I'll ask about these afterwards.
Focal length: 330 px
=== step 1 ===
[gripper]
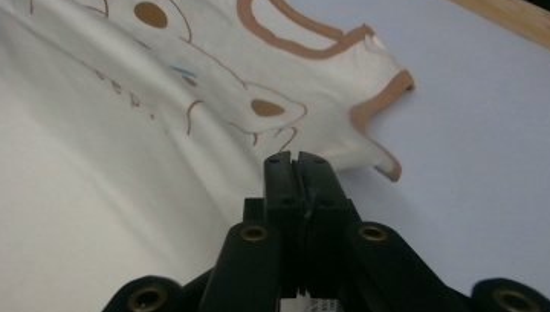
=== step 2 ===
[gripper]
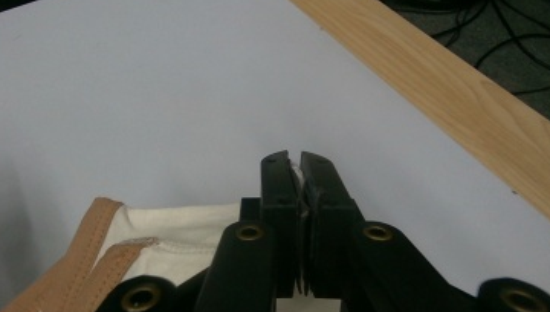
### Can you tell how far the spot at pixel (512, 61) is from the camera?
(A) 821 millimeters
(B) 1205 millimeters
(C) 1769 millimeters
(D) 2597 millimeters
(B)

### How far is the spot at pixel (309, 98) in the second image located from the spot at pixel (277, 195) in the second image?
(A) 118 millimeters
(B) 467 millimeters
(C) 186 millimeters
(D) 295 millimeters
(C)

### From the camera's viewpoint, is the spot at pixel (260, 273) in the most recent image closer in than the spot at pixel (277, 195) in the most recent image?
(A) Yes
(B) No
(A)

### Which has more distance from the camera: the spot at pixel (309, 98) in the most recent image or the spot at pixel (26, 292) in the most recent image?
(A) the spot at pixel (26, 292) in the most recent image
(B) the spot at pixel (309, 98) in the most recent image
(B)

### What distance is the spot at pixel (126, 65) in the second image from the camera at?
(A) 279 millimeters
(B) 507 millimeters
(A)

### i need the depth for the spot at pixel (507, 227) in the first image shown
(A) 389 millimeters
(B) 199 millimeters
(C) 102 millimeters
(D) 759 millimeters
(B)

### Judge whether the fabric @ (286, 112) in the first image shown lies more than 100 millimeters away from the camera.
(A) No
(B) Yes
(B)

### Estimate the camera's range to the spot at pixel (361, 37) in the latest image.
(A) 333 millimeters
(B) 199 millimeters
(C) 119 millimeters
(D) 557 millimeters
(A)

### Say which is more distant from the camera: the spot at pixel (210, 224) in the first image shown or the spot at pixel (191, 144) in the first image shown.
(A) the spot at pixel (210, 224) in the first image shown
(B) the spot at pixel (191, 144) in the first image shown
(A)

